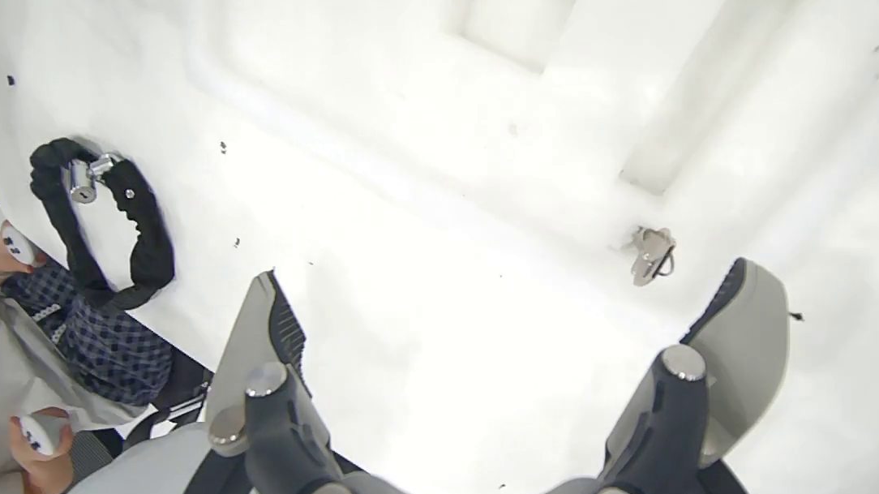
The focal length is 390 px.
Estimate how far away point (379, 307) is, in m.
0.288
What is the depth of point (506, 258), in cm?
22.8
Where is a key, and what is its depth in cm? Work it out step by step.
Position in the image: (650, 247)
Edge pixels: (650, 228), (656, 277)
Size in the image = √((656 - 650)² + (277 - 228)²) = 49 px
Actual size ≈ 2.1 cm
Distance = focal length · actual size / size in the image = 390 · 2.1 / 49 = 16.7 cm
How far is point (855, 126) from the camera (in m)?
0.118
